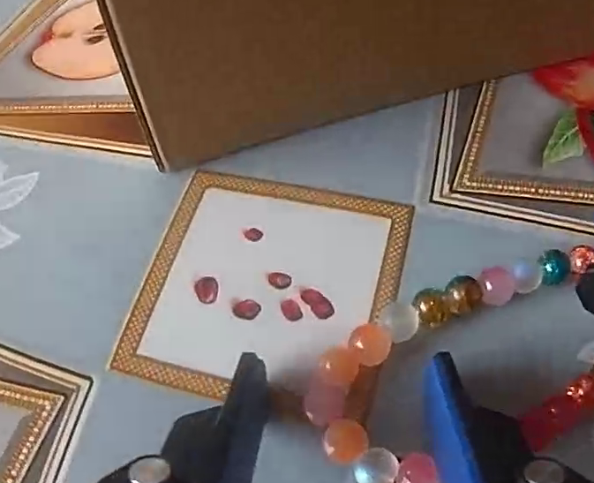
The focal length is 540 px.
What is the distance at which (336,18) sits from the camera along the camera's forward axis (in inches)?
5.45

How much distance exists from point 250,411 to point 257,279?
0.151 ft

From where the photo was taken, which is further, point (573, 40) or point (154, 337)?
point (573, 40)

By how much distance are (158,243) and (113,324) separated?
0.090 feet

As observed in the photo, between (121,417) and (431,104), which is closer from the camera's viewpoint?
(121,417)

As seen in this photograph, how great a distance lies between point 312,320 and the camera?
13.7cm

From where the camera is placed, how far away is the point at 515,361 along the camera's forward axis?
0.126 metres

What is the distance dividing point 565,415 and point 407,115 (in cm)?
10.7

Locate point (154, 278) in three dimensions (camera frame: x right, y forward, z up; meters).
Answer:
(-0.040, 0.147, -0.010)

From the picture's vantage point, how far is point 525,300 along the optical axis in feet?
0.444

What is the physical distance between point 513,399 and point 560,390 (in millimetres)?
13

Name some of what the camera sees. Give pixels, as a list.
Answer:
- multicoloured bead bracelet [382, 336]

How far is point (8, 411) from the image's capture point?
0.127 metres

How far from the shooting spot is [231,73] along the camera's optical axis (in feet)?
0.469

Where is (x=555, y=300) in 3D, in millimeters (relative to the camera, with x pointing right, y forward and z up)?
(70, 134, -16)

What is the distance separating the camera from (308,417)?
0.404 ft

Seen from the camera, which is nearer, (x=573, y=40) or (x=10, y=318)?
(x=10, y=318)

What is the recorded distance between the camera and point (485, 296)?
132mm
